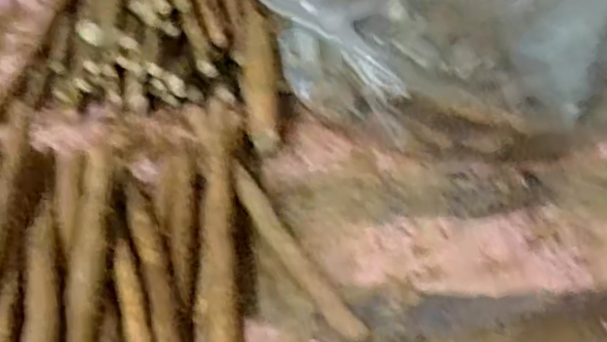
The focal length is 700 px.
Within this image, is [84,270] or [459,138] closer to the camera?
[84,270]

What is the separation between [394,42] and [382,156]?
0.391 feet

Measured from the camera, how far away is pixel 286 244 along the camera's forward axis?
1.998ft

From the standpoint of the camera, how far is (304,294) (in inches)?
23.29

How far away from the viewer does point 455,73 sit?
0.701 m

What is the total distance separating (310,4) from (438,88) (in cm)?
16.6

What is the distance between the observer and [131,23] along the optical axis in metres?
0.766

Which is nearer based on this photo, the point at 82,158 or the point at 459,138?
the point at 82,158

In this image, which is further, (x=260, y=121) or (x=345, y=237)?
(x=260, y=121)

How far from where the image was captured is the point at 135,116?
0.801 m

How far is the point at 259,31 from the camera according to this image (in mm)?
796

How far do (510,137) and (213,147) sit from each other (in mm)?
292

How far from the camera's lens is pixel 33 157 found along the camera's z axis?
61.0 centimetres

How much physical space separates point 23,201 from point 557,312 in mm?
451

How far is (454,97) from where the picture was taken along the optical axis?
2.270ft

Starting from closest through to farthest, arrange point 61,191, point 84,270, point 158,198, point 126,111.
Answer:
point 84,270 < point 61,191 < point 158,198 < point 126,111

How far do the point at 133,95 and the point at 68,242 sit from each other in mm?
263

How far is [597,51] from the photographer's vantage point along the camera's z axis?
74.9cm

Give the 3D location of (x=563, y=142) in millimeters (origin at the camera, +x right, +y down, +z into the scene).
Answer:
(261, -29, 720)

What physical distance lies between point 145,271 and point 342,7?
345 millimetres

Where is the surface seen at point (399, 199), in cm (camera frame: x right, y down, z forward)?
(9.3, 2.8, 69.1)

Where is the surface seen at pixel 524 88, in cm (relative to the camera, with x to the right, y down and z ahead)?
(22.2, -8.3, 71.8)

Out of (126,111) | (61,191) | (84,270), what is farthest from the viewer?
(126,111)
